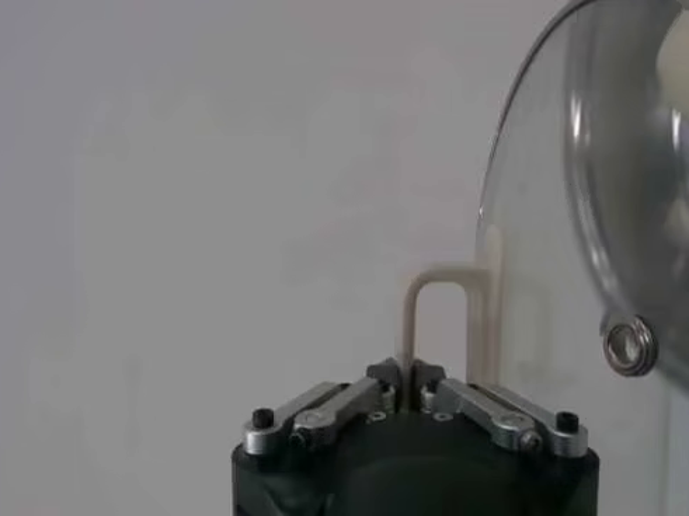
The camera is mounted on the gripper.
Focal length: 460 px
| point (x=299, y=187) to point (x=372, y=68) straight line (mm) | 152 |
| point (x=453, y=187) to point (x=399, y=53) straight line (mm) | 155 |
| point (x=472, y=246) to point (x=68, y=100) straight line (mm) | 488 |
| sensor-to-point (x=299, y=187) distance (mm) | 521 |
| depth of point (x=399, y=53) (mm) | 496 |
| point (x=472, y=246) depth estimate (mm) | 509 |
